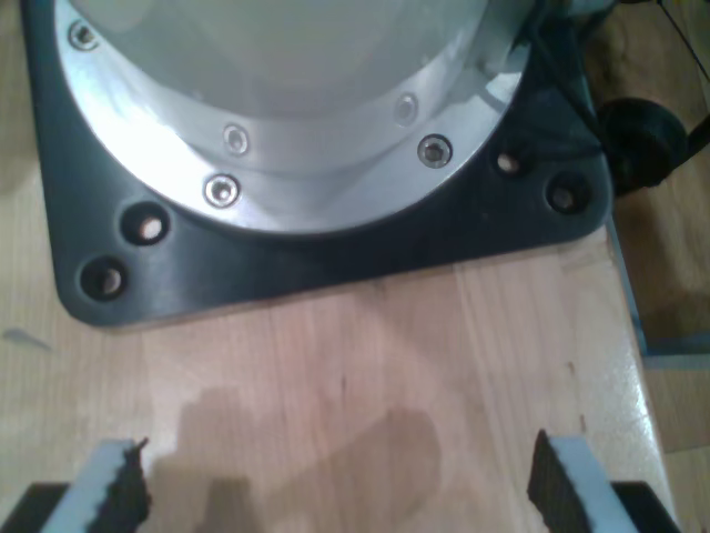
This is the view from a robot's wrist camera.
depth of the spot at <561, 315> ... 6.9 inches.
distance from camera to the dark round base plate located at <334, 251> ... 6.8 inches.
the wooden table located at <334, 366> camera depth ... 6.9 inches.
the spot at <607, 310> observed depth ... 7.0 inches.
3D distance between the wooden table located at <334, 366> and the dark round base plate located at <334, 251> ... 1.2 inches.
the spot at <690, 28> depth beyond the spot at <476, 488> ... 30.4 inches.
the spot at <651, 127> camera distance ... 6.9 inches.
